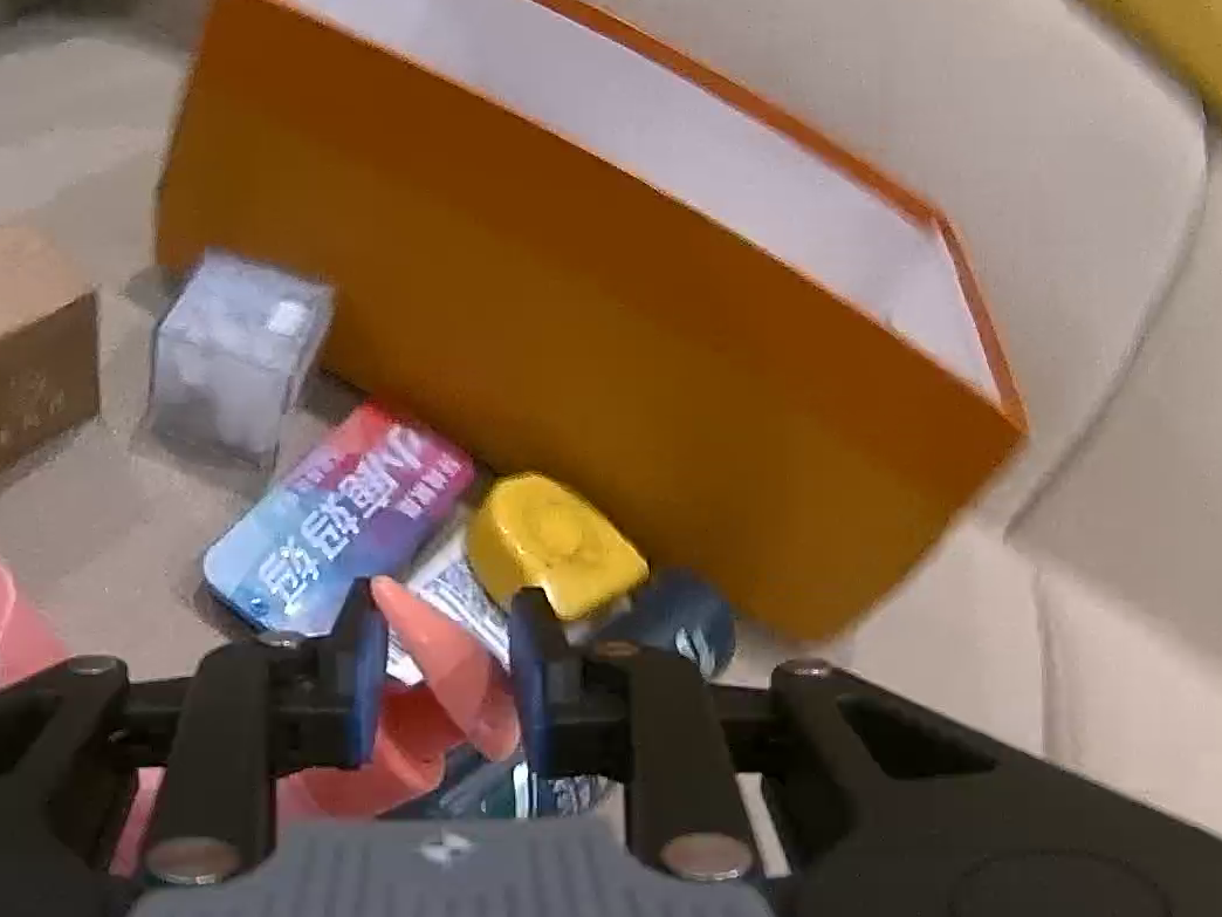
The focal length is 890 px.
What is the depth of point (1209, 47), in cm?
31.7
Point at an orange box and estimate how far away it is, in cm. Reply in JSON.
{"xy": [594, 278], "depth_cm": 23.6}
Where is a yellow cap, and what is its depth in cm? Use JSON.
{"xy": [535, 531], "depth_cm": 24.4}
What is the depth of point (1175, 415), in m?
0.342
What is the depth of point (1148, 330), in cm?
34.1
